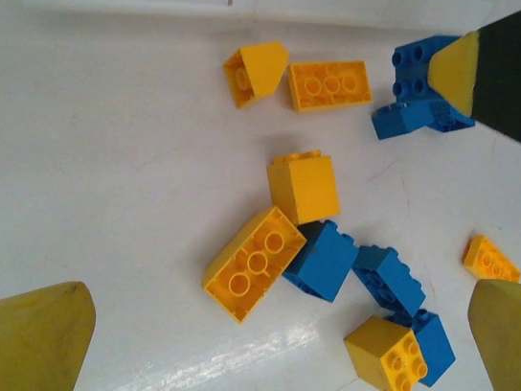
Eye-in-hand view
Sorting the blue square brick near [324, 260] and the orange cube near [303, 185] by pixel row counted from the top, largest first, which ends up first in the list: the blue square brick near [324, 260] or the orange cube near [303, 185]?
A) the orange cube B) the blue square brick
B) the blue square brick
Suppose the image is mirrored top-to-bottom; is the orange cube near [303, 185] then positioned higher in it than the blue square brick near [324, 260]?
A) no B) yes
A) no
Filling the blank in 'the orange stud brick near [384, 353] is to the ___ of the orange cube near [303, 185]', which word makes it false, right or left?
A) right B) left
B) left
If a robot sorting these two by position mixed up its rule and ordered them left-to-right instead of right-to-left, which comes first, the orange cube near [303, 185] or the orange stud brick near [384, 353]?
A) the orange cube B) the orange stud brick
A) the orange cube
